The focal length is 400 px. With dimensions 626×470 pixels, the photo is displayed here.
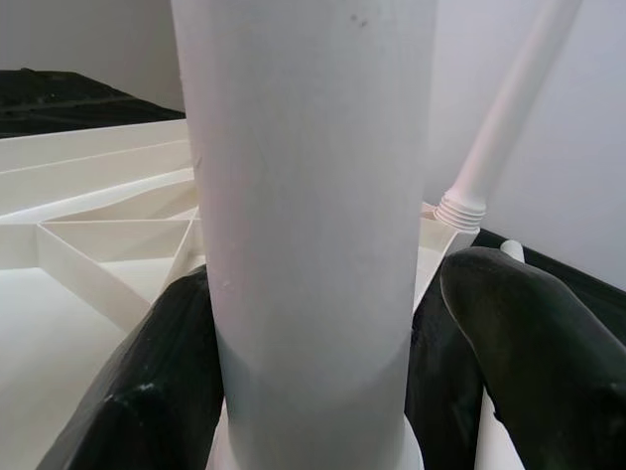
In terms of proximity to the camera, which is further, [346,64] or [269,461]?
[269,461]

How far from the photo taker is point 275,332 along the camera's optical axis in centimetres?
6.5

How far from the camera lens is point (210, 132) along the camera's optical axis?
2.34 inches

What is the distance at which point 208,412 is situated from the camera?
68 millimetres

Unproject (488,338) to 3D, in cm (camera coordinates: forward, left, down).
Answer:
(7.5, -3.3, 1.9)

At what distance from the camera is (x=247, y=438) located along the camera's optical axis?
0.251ft

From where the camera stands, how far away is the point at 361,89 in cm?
5.4

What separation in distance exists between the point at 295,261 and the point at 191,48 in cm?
3.4

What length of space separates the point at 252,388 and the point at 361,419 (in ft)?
0.067

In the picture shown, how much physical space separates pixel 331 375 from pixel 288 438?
0.054 ft

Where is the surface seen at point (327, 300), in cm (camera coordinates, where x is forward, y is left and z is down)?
(6.2, -0.2, 1.0)

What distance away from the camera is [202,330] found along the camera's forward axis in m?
0.069

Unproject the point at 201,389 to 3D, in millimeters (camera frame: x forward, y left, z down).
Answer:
(65, 18, 25)

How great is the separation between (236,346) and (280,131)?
37 mm

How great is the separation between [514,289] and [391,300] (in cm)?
2.3

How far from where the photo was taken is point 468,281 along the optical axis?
0.275ft

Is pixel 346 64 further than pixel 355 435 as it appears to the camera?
No

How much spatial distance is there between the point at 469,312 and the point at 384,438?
0.030 metres

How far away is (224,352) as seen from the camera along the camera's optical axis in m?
0.072

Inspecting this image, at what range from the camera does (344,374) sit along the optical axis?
0.222 ft
